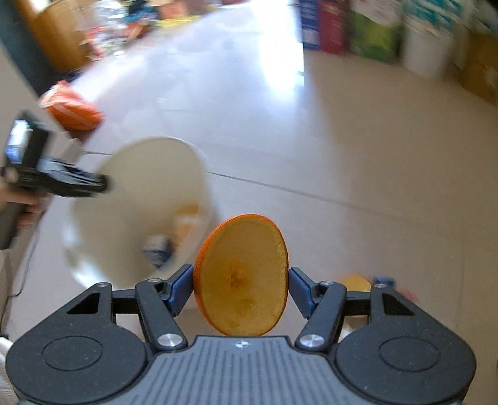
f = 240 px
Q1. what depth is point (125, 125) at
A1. 0.896 m

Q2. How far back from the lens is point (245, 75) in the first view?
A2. 0.922 m

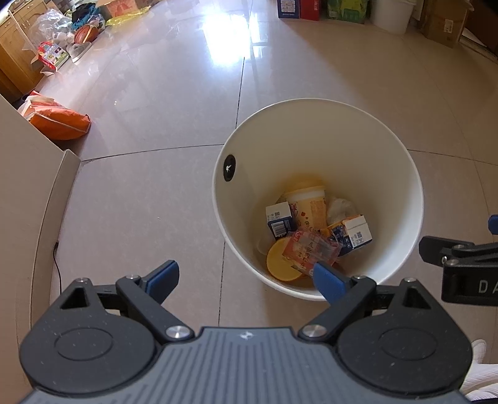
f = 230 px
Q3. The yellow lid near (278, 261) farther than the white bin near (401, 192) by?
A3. 0.156 m

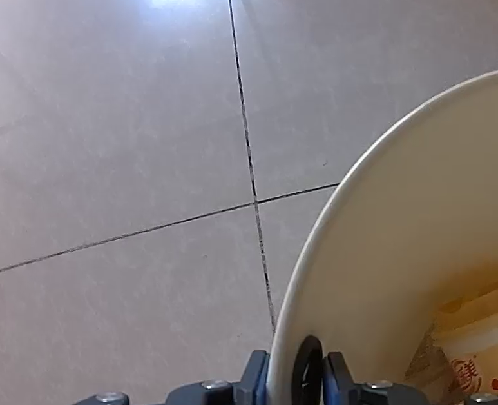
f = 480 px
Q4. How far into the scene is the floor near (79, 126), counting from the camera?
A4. 0.612 m

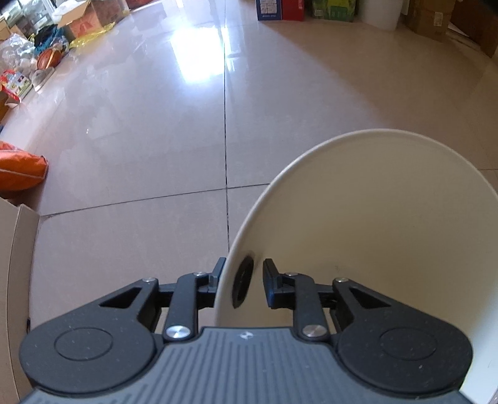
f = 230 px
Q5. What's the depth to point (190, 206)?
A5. 0.463 m

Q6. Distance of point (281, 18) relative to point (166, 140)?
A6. 0.822 m

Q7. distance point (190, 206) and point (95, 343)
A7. 0.421 m

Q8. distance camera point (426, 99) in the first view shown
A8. 0.718 m

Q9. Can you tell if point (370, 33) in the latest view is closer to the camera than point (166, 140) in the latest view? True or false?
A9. false

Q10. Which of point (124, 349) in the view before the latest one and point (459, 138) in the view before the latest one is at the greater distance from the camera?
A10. point (124, 349) in the view before the latest one

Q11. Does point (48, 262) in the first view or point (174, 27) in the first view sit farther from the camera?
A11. point (174, 27) in the first view

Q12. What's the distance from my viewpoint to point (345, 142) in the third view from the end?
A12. 0.321 m

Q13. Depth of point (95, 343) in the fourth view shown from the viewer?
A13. 0.050 m

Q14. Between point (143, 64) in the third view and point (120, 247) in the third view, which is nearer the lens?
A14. point (120, 247) in the third view

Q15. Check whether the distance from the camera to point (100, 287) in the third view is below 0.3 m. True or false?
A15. false

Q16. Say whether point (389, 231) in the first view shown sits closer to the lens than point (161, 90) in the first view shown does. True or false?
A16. true

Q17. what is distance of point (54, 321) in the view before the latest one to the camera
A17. 0.488 m

